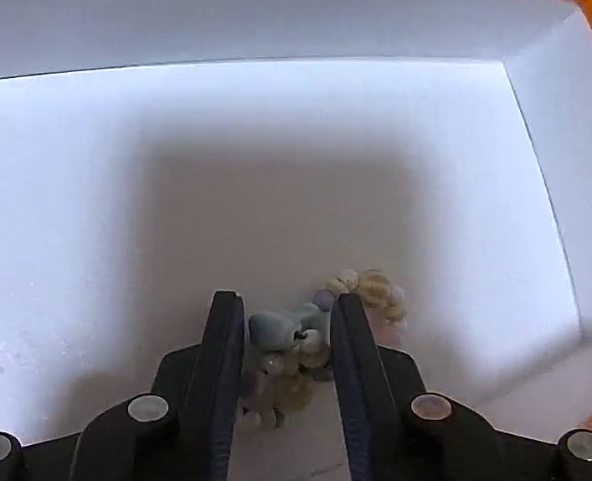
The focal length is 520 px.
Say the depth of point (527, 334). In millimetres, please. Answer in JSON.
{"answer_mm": 170}
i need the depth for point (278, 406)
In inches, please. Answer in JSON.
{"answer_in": 5.1}
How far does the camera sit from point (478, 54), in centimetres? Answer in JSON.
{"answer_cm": 17.9}
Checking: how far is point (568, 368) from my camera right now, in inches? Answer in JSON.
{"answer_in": 6.5}
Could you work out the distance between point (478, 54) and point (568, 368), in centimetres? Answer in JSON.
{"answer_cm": 12.3}
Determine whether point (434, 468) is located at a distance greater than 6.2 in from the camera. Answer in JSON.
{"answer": false}
